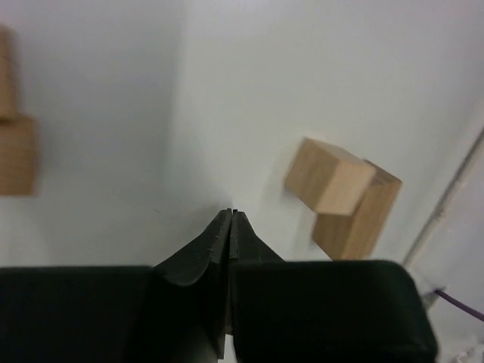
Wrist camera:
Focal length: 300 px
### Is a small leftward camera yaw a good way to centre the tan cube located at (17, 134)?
Yes.

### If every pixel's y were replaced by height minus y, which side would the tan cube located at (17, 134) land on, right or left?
Left.

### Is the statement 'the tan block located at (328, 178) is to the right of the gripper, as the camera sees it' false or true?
True.

